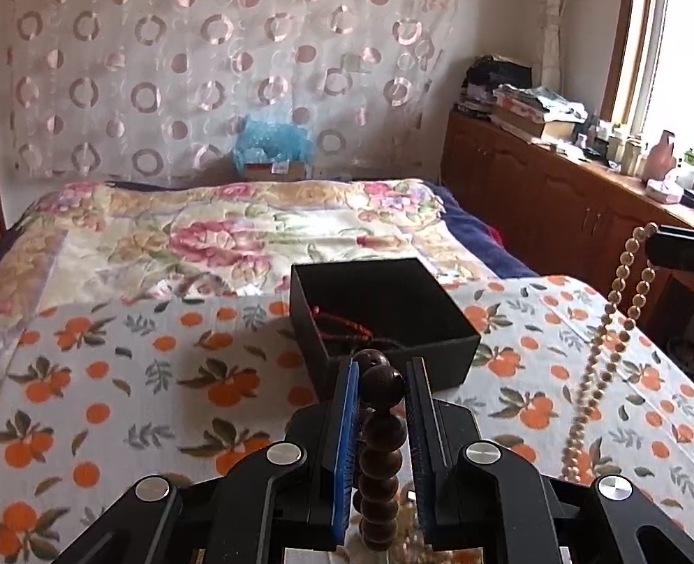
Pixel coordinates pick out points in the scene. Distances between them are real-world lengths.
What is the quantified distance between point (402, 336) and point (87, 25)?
203.4cm

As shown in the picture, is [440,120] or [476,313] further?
[440,120]

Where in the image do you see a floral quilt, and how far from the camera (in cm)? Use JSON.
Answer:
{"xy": [216, 236], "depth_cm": 116.3}

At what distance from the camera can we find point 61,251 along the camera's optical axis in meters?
0.919

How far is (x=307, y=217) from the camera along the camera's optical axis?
4.365 ft

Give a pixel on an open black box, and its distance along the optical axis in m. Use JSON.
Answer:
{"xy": [384, 327], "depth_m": 0.423}

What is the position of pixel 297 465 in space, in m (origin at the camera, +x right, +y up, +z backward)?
(-0.010, -0.036, -0.078)

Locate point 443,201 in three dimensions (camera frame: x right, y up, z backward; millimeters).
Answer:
(354, 298, -1545)

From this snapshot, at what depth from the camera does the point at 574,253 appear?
154.2cm

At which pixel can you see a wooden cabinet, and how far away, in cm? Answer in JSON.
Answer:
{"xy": [565, 202], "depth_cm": 155.6}

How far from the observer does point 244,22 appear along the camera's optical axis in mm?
1707

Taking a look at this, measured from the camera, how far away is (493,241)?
132.4 centimetres

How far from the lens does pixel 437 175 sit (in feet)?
7.944

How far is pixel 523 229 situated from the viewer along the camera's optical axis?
181.2 centimetres

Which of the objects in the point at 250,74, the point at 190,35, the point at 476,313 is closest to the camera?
the point at 476,313

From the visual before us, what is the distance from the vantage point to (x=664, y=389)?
1.188 ft

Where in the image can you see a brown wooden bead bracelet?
(380,460)

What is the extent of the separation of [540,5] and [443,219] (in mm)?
1461

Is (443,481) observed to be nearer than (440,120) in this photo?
Yes

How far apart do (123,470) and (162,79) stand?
1.955 m

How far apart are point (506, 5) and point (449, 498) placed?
2640 millimetres
